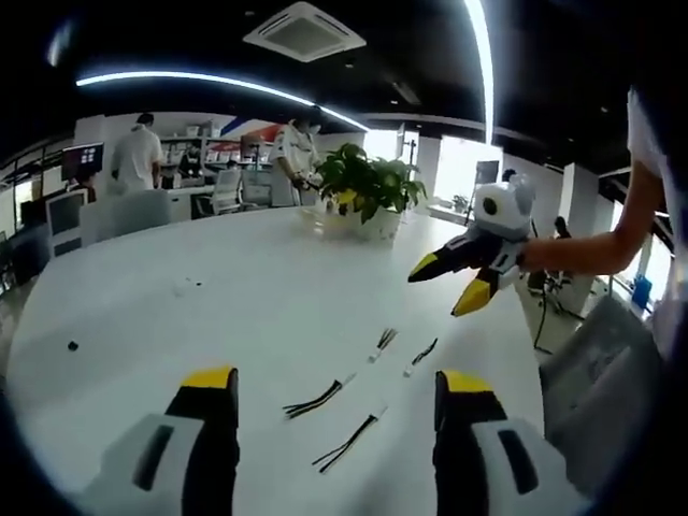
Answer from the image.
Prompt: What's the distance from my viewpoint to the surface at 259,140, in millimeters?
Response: 3715 millimeters.

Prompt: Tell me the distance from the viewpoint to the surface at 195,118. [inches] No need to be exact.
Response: 156 inches.

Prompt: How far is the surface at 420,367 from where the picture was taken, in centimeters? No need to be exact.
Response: 25 centimeters.

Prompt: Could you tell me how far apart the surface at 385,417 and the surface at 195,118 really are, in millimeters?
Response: 6654 millimeters.

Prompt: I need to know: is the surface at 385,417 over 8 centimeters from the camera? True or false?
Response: True.

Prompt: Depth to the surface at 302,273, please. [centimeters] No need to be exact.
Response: 47 centimeters.

